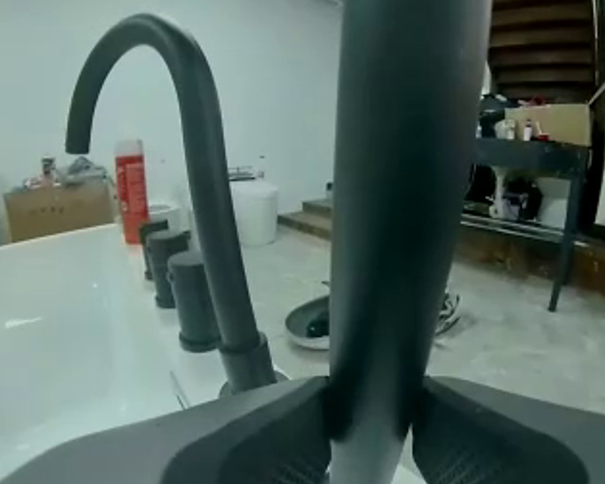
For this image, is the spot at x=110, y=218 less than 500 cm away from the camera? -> yes
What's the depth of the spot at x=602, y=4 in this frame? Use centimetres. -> Around 189.0 cm.
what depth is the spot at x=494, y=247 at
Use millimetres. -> 2504 mm from the camera.
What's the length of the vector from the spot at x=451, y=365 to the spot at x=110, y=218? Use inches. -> The distance is about 105.2 in.
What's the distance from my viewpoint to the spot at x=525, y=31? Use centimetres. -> Somewhere near 298.7 cm.
